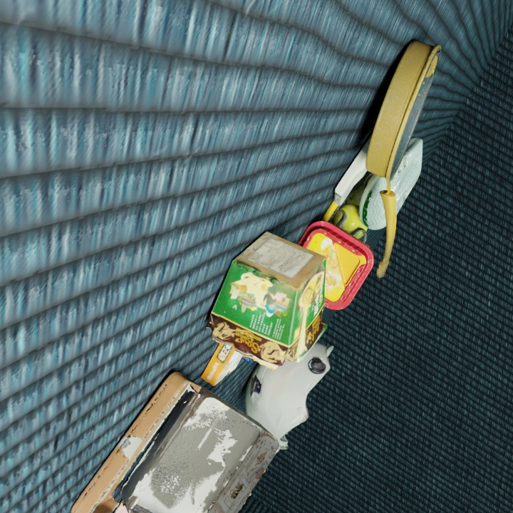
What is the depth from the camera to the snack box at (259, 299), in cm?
72.9
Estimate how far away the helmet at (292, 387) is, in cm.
145.6
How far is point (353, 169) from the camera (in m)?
1.020
